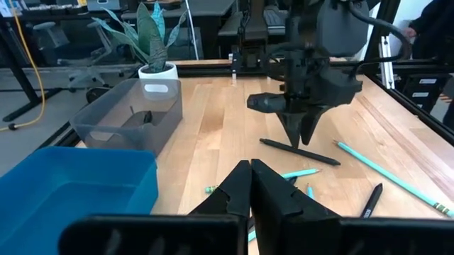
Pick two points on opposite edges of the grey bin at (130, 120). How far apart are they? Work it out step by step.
True size ≈ 19.4 cm
Opposite edges: (74, 115), (181, 118)
Size in pixels = √((181 - 74)² + (118 - 115)²) = 107 px
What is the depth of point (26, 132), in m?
2.010
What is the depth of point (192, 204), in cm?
32.8
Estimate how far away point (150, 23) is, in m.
0.480
